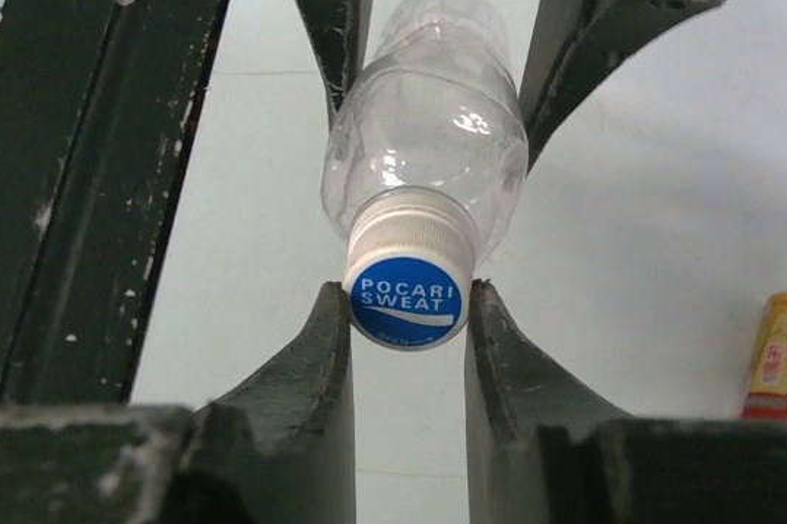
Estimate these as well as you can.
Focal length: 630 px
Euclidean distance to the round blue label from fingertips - 1.5 cm
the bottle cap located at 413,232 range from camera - 13.8 cm
